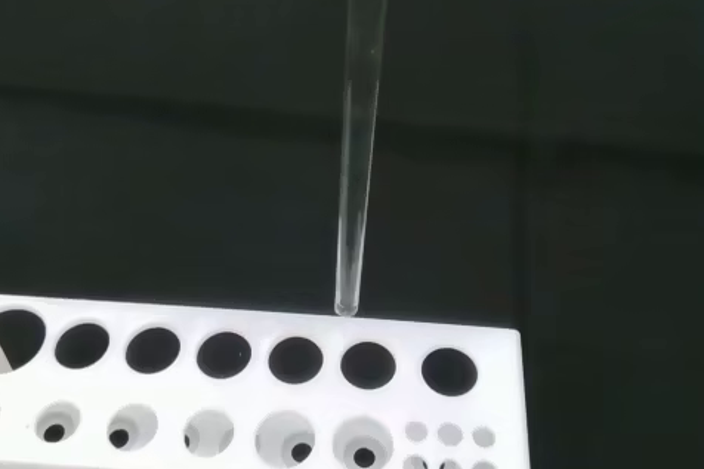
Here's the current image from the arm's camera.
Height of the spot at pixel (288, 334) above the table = 91 mm
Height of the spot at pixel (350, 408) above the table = 91 mm
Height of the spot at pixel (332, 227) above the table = 0 mm
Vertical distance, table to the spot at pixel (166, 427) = 91 mm
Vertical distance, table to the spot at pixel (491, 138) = 0 mm
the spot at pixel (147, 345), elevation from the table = 83 mm
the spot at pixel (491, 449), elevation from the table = 92 mm
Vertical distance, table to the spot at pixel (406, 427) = 91 mm
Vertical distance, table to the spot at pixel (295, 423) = 84 mm
